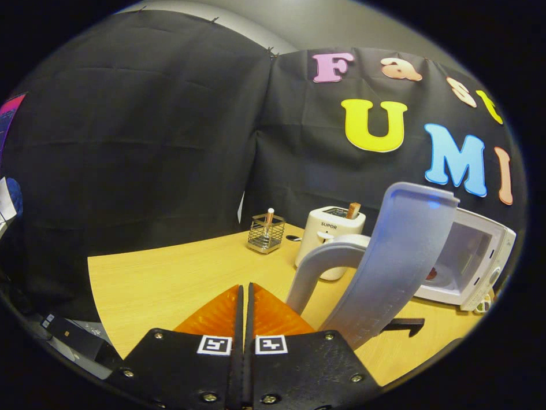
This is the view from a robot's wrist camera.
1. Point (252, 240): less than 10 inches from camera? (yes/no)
No.
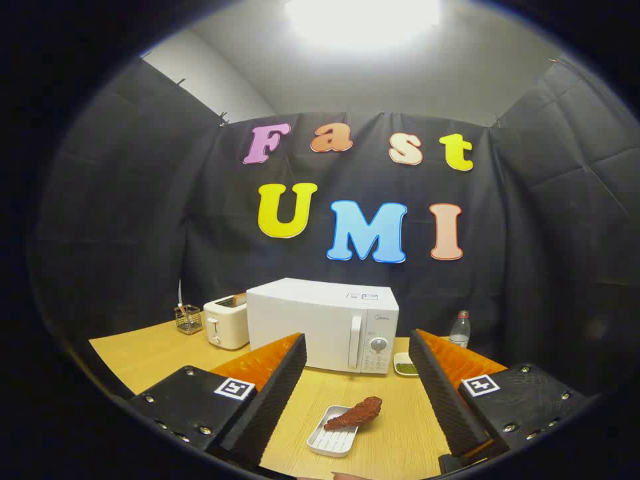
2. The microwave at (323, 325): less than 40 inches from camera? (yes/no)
Yes.
